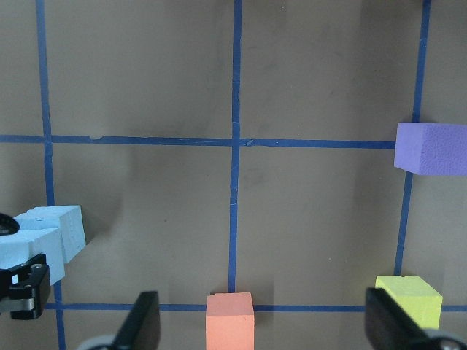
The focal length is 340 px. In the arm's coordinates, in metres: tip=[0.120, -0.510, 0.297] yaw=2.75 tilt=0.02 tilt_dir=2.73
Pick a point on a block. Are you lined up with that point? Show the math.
Block: at (229, 310)
Where the gripper would land: (239, 193)
Error right in the image ≈ -0.017 m
Error up in the image ≈ -0.149 m
Image right, in the arm's axes = (cos(yaw), sin(yaw)) = (cos(2.75), sin(2.75)) = (-0.924, 0.382)
Image up, in the arm's axes = (-sin(yaw), cos(yaw)) = (-0.382, -0.924)
Move = error right × image right + error up × image up = -0.017 × (-0.924, 0.382) + (-0.149) × (-0.382, -0.924) = (0.073, 0.131) m
New position = tip + move = (0.120, -0.510) + (0.073, 0.131) = (0.193, -0.379) m
Distance to move = √(0.073² + 0.131²) = 0.150 m
Lined up (within 0.02 m)? 0.150 ≥ 0.02, so no
